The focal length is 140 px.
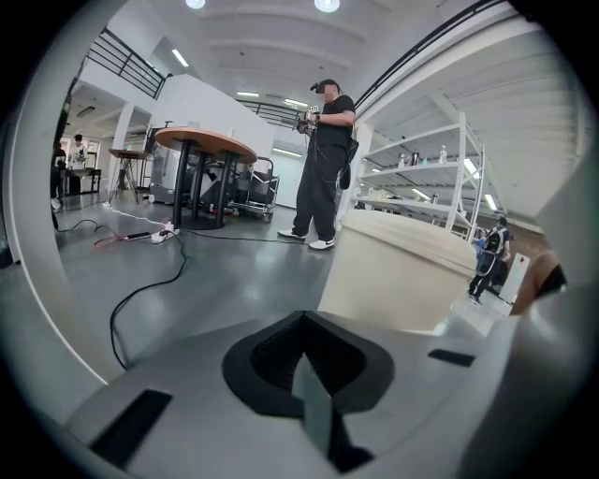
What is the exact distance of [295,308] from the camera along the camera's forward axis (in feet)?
1.71

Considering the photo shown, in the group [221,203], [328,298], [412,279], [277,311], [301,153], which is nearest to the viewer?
[412,279]

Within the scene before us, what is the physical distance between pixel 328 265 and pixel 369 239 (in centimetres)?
82.3

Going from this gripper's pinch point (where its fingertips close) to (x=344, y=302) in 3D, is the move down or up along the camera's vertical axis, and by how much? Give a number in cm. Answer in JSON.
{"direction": "down", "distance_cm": 8.2}

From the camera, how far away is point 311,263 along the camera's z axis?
1003mm

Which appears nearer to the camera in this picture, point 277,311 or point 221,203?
point 277,311

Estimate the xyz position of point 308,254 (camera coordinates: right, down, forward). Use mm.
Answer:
(66, 114, 1165)

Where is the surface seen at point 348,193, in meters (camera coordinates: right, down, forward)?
(0.953, -0.936, 2.640)

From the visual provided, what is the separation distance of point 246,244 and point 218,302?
634 millimetres

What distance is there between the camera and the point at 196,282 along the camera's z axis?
492 mm

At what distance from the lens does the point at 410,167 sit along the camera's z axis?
128.3cm

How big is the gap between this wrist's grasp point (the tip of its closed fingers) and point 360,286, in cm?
18.3

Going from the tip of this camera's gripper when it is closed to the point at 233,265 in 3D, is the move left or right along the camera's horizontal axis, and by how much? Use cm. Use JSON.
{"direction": "left", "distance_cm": 36.5}

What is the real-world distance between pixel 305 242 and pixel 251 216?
3.909ft

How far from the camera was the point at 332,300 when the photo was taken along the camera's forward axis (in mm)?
316

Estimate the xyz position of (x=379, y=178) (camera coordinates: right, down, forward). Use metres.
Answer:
(1.295, -1.020, 2.031)

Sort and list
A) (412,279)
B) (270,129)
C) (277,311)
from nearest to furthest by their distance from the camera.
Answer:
(412,279), (277,311), (270,129)

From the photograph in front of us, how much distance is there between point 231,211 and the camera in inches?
76.00

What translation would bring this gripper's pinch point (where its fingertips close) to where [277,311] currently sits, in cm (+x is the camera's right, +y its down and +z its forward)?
(-9.3, 20.9, 37.6)

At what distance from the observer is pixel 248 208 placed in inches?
69.43

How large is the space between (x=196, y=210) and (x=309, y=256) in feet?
4.42

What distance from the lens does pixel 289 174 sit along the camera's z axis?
211.53 inches

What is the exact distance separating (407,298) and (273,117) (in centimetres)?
596.1

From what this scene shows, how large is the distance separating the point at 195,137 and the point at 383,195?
2237mm

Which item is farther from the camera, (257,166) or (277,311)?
(257,166)

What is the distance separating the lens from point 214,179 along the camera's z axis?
1.61m
